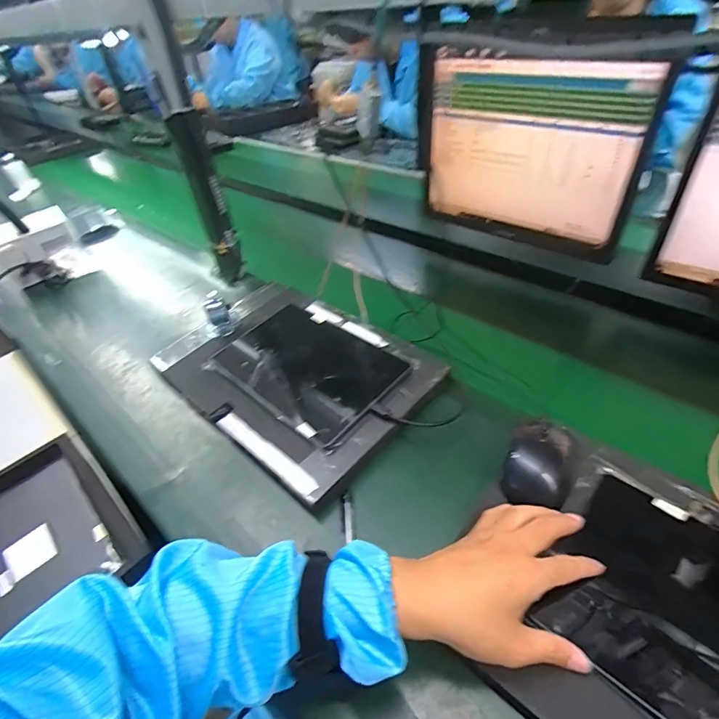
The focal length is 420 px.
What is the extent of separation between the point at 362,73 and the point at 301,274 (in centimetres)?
91.7

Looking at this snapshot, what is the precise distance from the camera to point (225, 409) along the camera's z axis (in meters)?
0.551

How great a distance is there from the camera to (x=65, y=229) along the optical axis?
845mm

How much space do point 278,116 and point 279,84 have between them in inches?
15.67

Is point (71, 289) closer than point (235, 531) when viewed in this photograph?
No

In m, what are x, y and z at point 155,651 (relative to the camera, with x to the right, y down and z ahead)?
(-0.135, 0.192, 0.276)

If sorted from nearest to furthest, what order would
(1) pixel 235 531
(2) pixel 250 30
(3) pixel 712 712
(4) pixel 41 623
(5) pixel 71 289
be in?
(4) pixel 41 623
(1) pixel 235 531
(3) pixel 712 712
(5) pixel 71 289
(2) pixel 250 30

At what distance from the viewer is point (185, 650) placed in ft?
0.931

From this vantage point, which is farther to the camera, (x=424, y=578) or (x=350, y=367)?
(x=350, y=367)

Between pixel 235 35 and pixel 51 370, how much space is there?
1842 mm

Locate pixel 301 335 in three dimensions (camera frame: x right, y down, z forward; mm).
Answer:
(-87, -35, 622)

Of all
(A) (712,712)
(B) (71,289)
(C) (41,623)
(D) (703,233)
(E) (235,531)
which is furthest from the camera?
(B) (71,289)

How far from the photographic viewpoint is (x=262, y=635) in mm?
289

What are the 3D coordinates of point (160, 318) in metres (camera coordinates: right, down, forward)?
(-0.359, -0.074, 0.758)

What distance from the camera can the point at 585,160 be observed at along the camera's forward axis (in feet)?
2.022

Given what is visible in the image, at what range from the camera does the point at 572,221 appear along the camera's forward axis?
2.202 ft

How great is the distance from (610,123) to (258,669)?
0.741m

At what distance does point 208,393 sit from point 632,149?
667 mm

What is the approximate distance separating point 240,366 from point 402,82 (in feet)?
4.363

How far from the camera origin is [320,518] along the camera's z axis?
0.463 m

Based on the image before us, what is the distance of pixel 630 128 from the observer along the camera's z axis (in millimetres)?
564

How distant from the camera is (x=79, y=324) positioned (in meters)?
0.812

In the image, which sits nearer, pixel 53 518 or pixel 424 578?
pixel 424 578
